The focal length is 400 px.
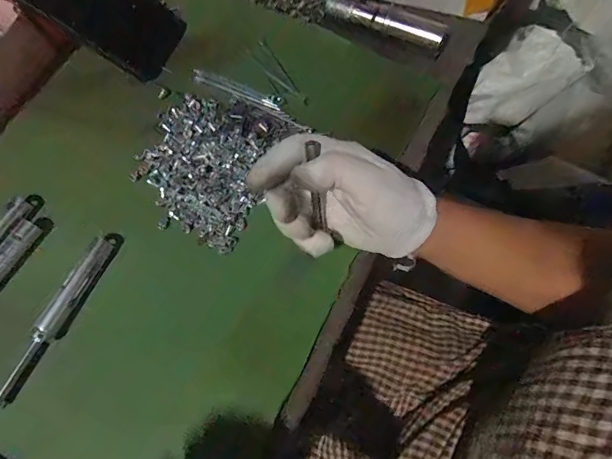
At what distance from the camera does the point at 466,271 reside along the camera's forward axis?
32.6 centimetres

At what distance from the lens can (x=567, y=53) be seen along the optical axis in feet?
1.882

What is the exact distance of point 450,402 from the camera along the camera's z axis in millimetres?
377

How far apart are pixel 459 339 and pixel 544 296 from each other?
0.386ft

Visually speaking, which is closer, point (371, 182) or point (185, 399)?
point (371, 182)

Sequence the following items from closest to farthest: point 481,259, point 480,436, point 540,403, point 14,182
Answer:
point 540,403, point 480,436, point 481,259, point 14,182

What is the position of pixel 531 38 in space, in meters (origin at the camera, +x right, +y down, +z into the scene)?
(0.315, -0.266, 0.579)

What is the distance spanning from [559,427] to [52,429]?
0.351 metres

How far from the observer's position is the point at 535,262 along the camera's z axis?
319mm

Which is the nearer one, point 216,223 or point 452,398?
point 216,223

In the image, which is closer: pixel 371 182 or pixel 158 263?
pixel 371 182

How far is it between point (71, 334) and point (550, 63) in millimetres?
683

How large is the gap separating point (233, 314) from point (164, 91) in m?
0.237

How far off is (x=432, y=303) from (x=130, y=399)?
1.076 feet

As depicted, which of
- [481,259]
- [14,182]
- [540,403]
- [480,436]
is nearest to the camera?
[540,403]

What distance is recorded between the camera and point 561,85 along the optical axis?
1.913 ft

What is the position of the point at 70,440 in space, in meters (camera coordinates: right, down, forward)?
(-0.186, 0.168, 0.302)

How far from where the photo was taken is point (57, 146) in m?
0.373

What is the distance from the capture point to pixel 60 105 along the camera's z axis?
0.365 metres

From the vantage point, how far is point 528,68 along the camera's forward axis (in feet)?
1.881

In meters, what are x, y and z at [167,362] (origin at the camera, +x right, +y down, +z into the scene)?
(-0.138, 0.133, 0.385)

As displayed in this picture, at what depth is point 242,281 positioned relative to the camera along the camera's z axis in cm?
43.7

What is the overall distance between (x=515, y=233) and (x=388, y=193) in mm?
121
